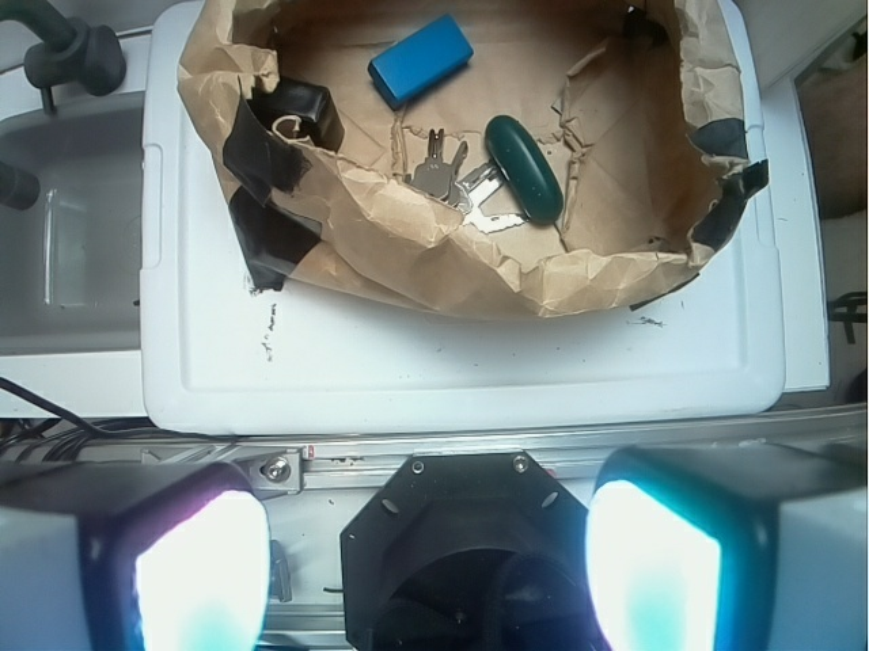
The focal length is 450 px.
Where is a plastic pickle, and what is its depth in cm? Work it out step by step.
Position in the image: (526, 166)
Opposite edges: (494, 117), (555, 221)
Apparent span = √((555 − 494)² + (221 − 117)²) = 121 px
Real span ≈ 7.4 cm
Depth = focal length × real span ÷ apparent span = 450 × 7.4 ÷ 121 = 27.5 cm
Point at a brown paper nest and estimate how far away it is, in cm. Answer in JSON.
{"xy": [409, 259], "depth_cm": 18.1}
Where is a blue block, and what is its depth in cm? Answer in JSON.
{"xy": [418, 61], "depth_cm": 27.0}
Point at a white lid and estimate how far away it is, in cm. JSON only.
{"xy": [475, 368], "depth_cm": 28.0}
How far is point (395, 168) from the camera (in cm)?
28.4
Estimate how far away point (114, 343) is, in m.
0.31
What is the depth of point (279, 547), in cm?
27.6
